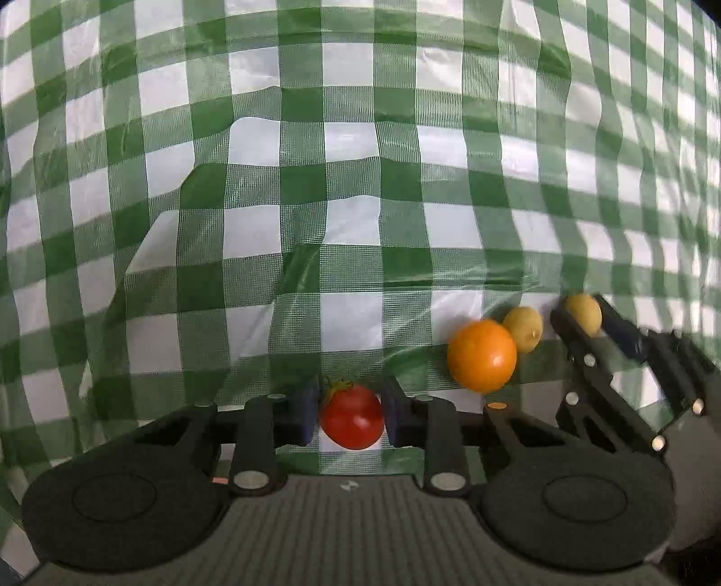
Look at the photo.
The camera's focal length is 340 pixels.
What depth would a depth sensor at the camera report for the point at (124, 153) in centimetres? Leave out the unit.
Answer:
16.2
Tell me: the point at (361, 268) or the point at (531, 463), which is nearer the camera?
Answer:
point at (531, 463)
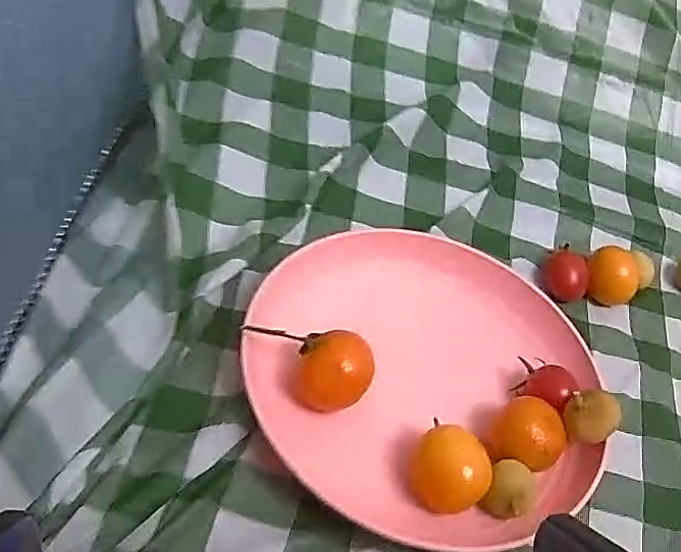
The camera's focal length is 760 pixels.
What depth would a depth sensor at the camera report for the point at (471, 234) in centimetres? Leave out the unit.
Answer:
50.0
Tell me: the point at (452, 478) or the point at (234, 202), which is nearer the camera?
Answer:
point at (452, 478)
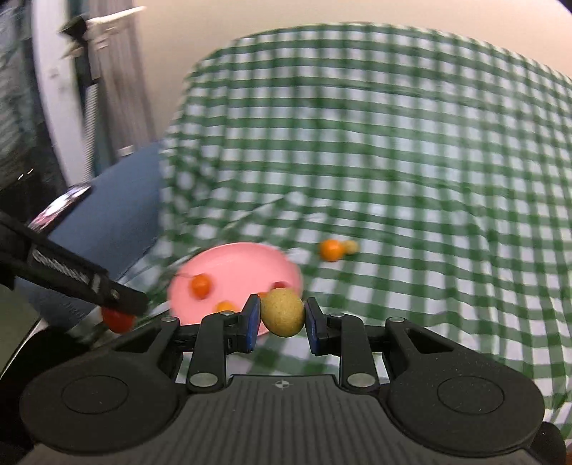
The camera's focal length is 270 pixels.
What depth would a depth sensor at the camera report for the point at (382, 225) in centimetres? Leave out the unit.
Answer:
49.3
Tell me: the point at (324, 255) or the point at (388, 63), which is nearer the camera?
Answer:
point at (324, 255)
